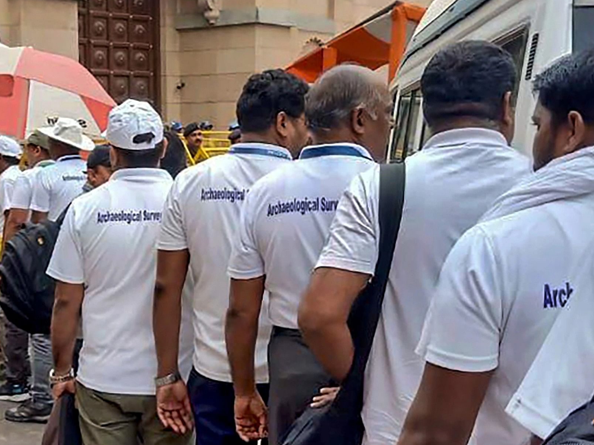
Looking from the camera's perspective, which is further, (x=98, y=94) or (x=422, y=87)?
(x=98, y=94)

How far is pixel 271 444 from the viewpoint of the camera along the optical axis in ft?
9.78

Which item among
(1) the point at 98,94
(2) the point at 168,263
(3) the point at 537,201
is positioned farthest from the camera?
(1) the point at 98,94

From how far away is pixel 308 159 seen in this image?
2.97m

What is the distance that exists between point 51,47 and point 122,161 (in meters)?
11.3

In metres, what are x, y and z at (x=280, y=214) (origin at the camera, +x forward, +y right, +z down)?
(2.92, -0.06, -0.03)

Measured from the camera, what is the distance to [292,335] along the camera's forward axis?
2.93 metres

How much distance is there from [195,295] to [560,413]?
7.14ft

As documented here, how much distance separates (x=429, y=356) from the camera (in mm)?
1884

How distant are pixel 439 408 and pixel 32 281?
256cm

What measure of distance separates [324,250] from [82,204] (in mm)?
1233

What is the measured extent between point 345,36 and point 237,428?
930 centimetres

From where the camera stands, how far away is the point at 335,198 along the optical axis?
2.92m

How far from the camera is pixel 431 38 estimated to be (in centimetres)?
621

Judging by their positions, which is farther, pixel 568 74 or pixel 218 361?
pixel 218 361

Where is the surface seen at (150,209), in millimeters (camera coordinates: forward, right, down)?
(3317, -582, -51)

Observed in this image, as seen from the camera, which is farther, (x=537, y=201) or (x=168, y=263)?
(x=168, y=263)

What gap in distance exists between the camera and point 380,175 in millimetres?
2454

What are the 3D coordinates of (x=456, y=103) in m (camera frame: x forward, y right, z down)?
(2.46, 0.45, -0.34)

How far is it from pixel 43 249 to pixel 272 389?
1545mm

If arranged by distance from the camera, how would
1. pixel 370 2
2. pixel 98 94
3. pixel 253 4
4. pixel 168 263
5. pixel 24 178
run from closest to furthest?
pixel 168 263 < pixel 24 178 < pixel 98 94 < pixel 253 4 < pixel 370 2

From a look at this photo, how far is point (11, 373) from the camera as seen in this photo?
20.0 ft

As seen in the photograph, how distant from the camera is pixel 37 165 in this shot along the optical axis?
6.41m
